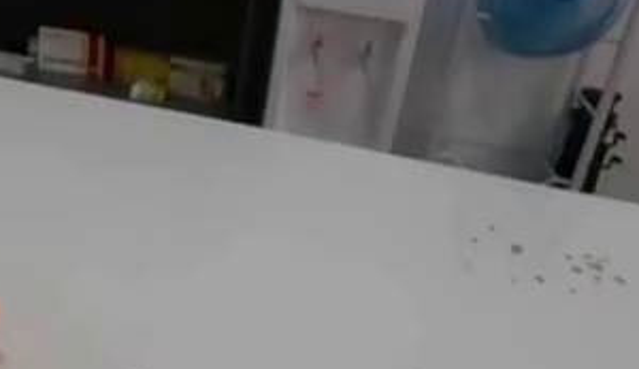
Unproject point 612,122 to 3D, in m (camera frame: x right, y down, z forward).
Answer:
(0.699, -0.145, 1.795)

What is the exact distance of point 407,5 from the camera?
1.505 metres

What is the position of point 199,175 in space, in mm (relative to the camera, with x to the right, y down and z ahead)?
(-94, -6, 543)

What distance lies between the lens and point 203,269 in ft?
1.361

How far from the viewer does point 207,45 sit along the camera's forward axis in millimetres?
1901

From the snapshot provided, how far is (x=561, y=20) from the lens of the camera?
144.2cm

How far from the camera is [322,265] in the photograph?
1.474 feet

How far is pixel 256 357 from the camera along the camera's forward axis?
348mm

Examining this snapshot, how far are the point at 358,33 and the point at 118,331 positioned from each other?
127.3 centimetres

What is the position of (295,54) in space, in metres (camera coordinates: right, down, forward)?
(-0.059, -0.279, 1.560)

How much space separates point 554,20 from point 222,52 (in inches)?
33.35

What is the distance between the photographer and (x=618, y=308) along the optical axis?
472 millimetres

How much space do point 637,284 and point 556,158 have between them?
1.444 meters

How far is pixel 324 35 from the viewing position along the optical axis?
1543 mm

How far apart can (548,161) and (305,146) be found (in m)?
1.440

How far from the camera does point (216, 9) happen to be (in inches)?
73.51

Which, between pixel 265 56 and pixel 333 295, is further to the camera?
pixel 265 56

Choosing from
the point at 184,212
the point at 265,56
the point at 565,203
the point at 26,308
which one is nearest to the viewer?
the point at 26,308

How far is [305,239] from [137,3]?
1.571 metres

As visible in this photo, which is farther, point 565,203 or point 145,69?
point 145,69

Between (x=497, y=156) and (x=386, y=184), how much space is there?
4.749 ft

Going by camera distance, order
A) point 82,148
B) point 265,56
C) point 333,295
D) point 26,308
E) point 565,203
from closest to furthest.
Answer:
point 26,308 < point 333,295 < point 82,148 < point 565,203 < point 265,56

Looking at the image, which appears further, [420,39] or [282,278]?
[420,39]
